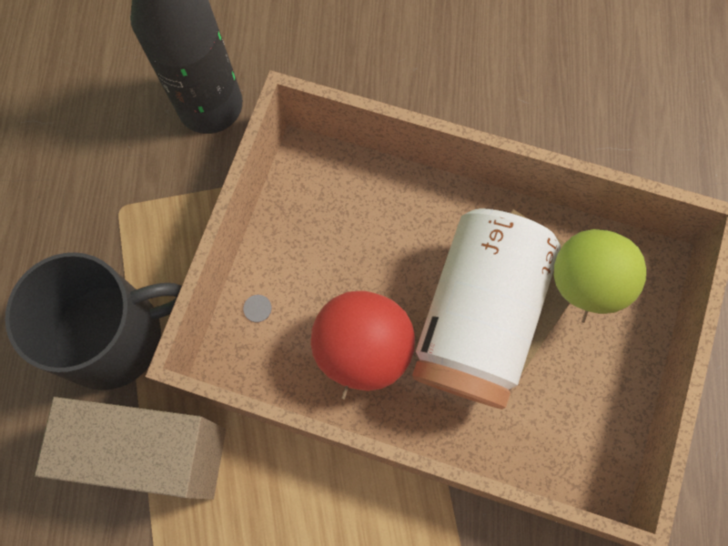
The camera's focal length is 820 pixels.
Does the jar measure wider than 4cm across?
Yes.
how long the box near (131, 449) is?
13cm.
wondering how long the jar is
13cm.
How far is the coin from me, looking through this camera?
68cm.
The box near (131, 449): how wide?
5cm.
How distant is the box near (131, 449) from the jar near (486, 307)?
26cm.
